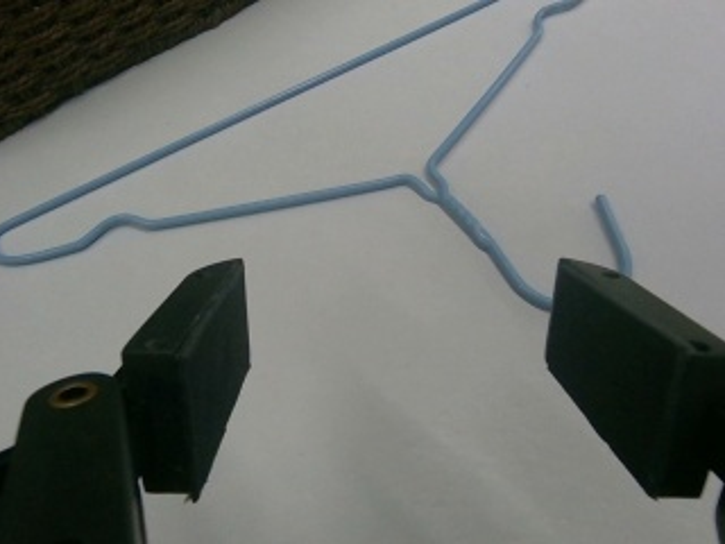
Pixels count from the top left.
<question>Next, the distance between the spot at pixel (687, 175) and the spot at pixel (293, 55). Give it in centimetres. Return JSON.</question>
<answer>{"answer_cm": 22.7}</answer>
<question>Under 16 centimeters from the camera, the spot at pixel (105, 153)? Return JSON.</question>
<answer>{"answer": false}</answer>
<question>How far is the spot at pixel (105, 153) away from the spot at pixel (565, 159), in centimetres? Return JSON.</question>
<answer>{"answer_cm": 24.5}</answer>
<question>Can you measure the spot at pixel (540, 429) to the spot at pixel (336, 511), in centimetres? Return JSON.</question>
<answer>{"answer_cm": 7.4}</answer>
<question>Between the spot at pixel (565, 159) and the spot at pixel (336, 511), what's closest to the camera? Return JSON.</question>
<answer>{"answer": "spot at pixel (336, 511)"}</answer>
<question>I need to know if the spot at pixel (89, 286) is closer than 17 centimeters to the camera. Return JSON.</question>
<answer>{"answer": false}</answer>
<question>what depth is the spot at pixel (293, 55) at
Give it in centimetres. Return JSON.</question>
<answer>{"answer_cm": 30.7}</answer>
<question>Is the camera more than 40 centimeters away from the spot at pixel (687, 175)? Return JSON.</question>
<answer>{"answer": false}</answer>
